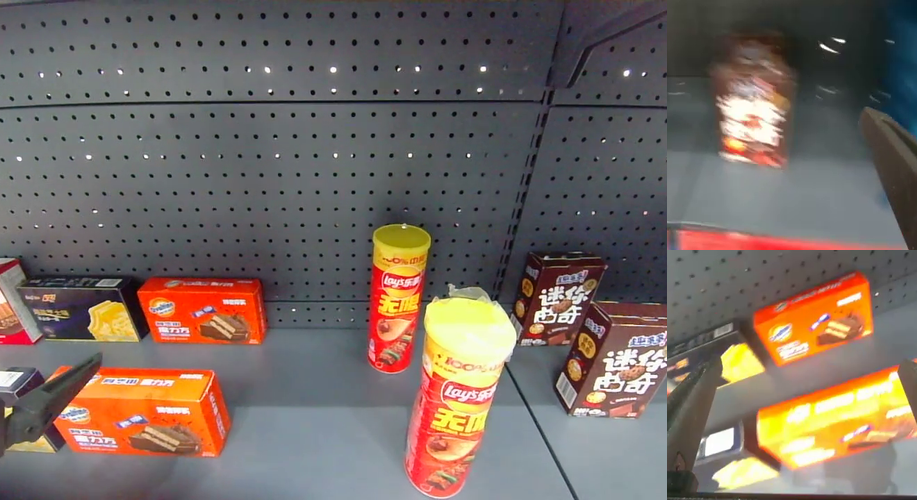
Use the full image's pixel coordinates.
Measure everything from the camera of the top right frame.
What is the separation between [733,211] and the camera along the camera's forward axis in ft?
1.228

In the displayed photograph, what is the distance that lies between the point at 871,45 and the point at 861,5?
7.4 cm

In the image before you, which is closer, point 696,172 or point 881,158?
point 881,158

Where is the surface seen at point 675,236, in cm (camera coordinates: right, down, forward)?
(-14.4, 14.1, 34.6)

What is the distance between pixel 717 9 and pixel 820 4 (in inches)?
6.66

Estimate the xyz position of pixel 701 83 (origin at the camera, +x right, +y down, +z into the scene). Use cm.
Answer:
(-17.8, -8.2, 56.0)

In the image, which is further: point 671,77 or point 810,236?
point 671,77

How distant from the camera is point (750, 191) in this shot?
0.406 m

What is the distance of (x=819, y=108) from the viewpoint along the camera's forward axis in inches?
22.96

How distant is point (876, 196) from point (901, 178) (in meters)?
0.336

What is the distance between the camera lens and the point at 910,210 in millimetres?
98

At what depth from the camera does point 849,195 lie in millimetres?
418

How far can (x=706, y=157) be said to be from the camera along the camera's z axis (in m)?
0.451

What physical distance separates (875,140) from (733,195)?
311mm

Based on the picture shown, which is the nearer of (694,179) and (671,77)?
(694,179)

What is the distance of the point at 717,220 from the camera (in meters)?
0.361

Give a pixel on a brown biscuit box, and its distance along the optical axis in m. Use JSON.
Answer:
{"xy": [751, 106], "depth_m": 0.393}

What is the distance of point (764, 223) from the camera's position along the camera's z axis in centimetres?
36.5
